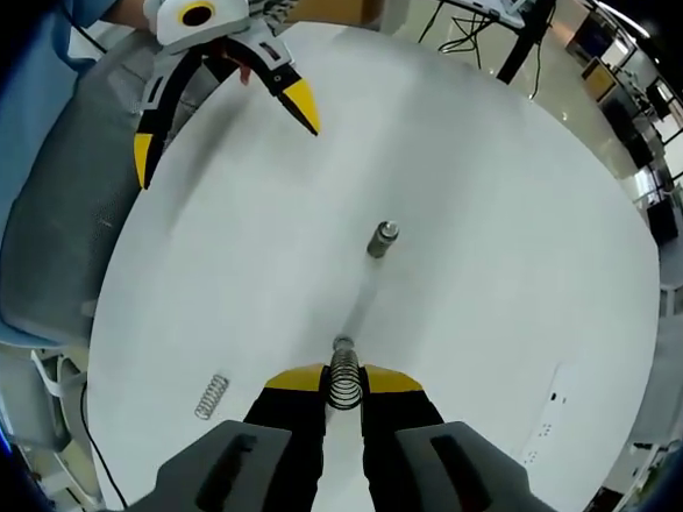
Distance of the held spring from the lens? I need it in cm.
10.3 cm
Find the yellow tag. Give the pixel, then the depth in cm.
no yellow tag visible
